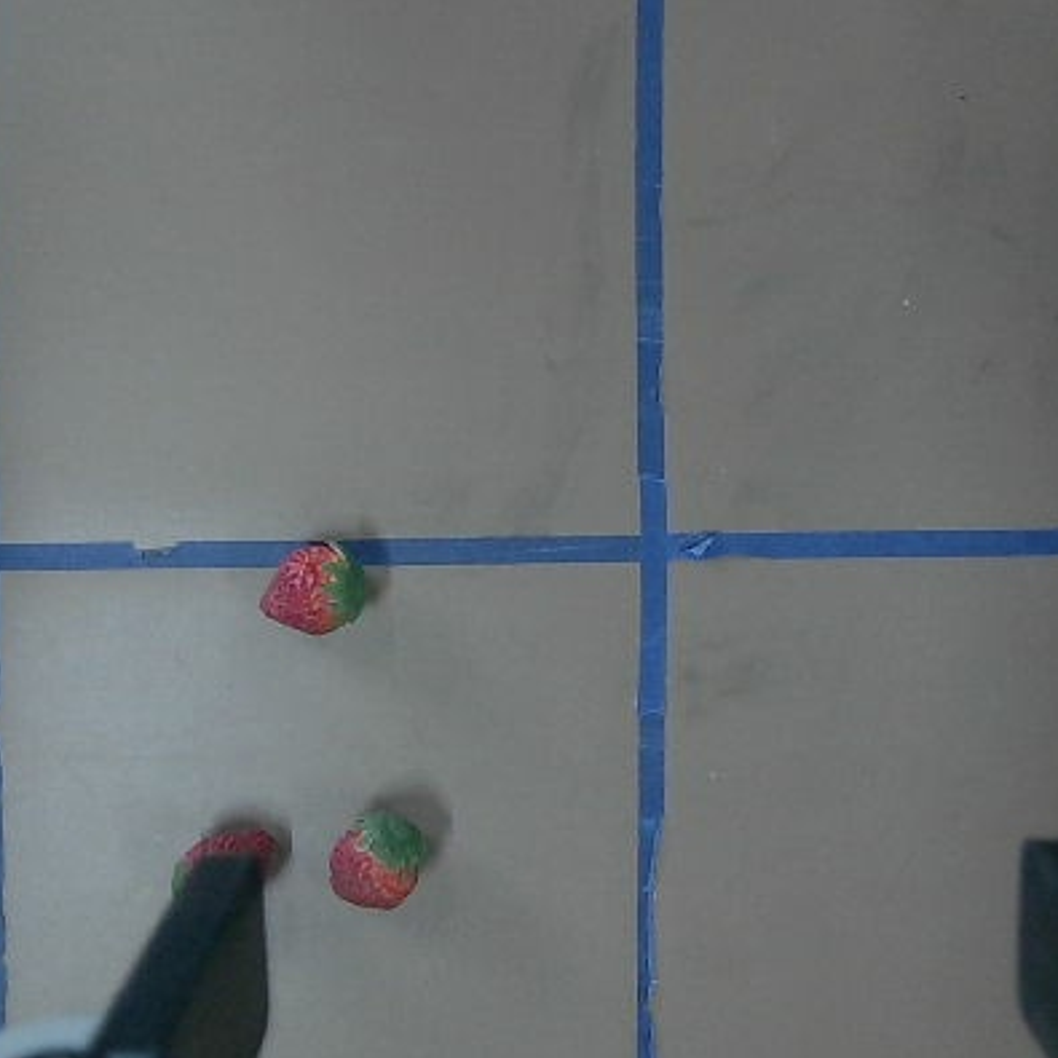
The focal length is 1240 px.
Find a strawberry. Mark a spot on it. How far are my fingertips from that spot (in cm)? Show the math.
Where the fingertips would meet: at (634, 875), depth ≈ 16.0 cm
Strawberry: at (317, 590), depth ≈ 43.0 cm
Ahead = object depth - fingertip depth = 43.0 - 16.0 = 27.0 cm
Right of the fingertips ≈ -8.9 cm
Down from the fingertips ≈ -0.1 cm
Straight-line distance = sqrt(ahead^2 + right^2 + down^2) = sqrt(27.0^2 + (-8.9)^2 + (-0.1)^2) = 28.4 cm
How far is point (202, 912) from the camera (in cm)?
13.0
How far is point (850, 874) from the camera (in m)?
0.47
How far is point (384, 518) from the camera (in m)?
0.46
